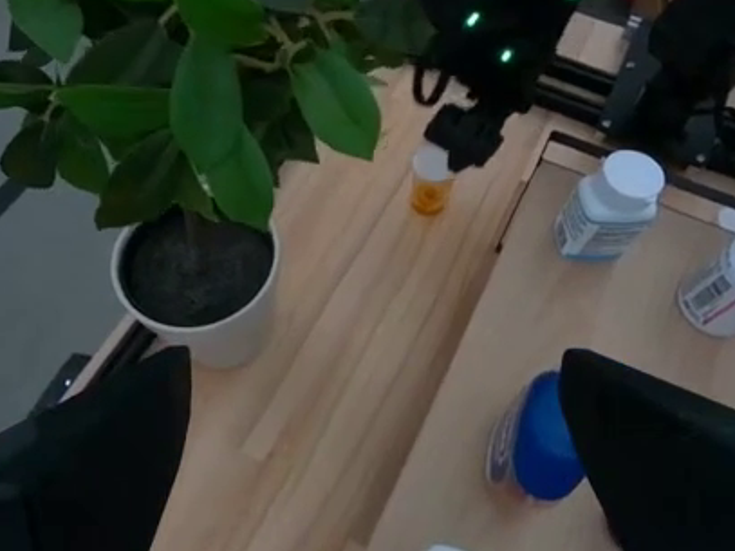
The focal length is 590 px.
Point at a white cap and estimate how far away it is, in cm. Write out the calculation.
Pixel: (629, 181)
Endpoints: (615, 207), (645, 153)
Apparent size = sqrt((645 - 615)^2 + (207 - 153)^2) = 62 px
Real size: about 4.2 cm
Distance = focal length * real size / apparent size = 590 * 4.2 / 62 = 40.0 cm
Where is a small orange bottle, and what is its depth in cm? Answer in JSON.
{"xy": [432, 179], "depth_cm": 58.6}
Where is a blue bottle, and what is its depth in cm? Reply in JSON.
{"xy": [533, 461], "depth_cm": 29.6}
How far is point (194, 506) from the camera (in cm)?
50.0
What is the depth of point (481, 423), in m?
0.383
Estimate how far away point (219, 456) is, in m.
0.520
